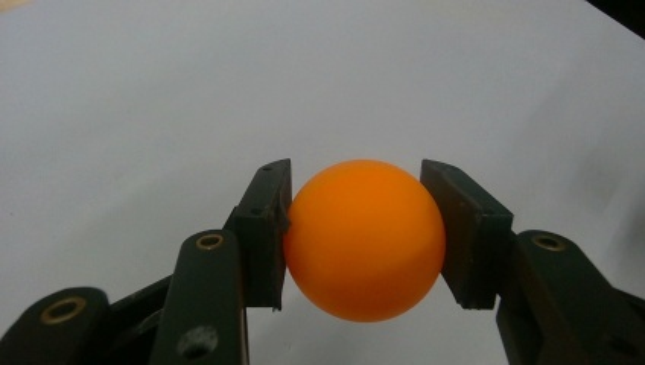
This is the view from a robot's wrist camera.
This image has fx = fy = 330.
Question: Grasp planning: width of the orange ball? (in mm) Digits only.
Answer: 40

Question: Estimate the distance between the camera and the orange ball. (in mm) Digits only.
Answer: 79

